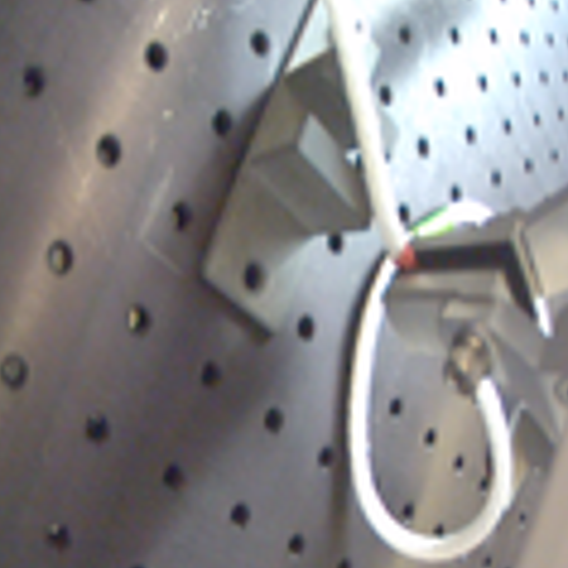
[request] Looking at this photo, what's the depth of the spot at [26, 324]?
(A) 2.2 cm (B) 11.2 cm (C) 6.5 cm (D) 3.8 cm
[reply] (B)
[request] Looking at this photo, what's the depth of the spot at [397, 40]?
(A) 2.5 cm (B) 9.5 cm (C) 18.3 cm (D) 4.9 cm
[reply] (C)
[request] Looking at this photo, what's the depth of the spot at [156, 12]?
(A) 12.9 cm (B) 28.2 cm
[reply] (A)
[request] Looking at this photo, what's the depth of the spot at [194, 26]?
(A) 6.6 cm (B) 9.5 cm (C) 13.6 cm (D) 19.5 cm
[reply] (C)
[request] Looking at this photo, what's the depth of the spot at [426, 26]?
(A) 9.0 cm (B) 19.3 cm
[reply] (B)
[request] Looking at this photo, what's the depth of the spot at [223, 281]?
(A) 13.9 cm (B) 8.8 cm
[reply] (A)
